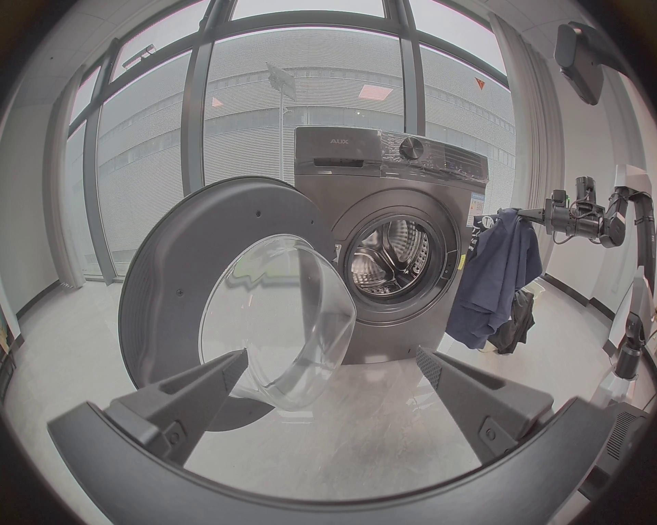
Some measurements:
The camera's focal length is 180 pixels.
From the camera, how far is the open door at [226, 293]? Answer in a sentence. From the lens, the open door at [226, 293] is about 19.0 cm away.
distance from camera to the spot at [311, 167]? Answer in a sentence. From where the picture was taken, the spot at [311, 167] is about 40.0 cm away.
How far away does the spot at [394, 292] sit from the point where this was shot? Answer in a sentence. The spot at [394, 292] sits 63.0 cm from the camera.
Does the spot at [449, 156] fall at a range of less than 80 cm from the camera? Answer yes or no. yes
